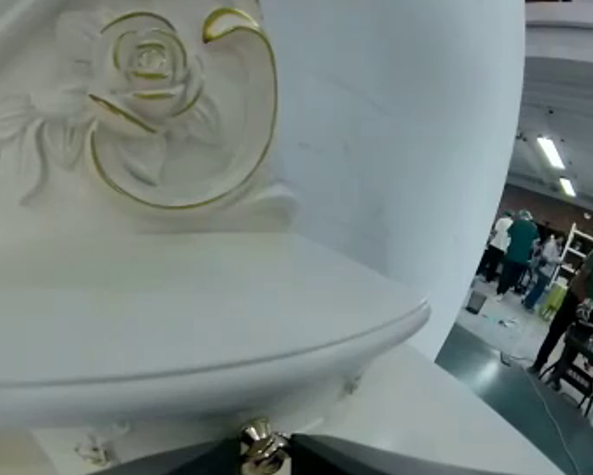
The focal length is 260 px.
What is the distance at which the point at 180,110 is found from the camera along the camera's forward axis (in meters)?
0.148

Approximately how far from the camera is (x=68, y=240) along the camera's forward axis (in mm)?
129

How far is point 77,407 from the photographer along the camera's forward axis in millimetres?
40

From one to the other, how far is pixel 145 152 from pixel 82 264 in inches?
3.03

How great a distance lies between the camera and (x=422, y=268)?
44.6 cm

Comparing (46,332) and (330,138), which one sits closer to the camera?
(46,332)

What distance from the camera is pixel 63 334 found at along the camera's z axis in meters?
0.058

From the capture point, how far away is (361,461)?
64 mm

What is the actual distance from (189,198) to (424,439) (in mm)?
233

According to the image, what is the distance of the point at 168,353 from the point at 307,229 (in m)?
0.232

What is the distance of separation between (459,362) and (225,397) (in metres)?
2.385

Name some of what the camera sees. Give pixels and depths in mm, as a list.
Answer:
- small gold drawer knob [262,449]: 84 mm

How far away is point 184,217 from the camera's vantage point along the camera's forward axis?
0.168 metres

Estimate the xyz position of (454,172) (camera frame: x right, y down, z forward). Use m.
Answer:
(0.253, -0.115, 0.420)

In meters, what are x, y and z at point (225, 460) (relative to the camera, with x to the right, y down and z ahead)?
(-0.023, 0.077, 0.068)

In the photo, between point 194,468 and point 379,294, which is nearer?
point 194,468

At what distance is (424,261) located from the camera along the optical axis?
44.3 centimetres

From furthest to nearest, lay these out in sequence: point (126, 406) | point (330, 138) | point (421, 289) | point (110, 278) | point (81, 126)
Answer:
point (421, 289) > point (330, 138) > point (81, 126) > point (110, 278) > point (126, 406)
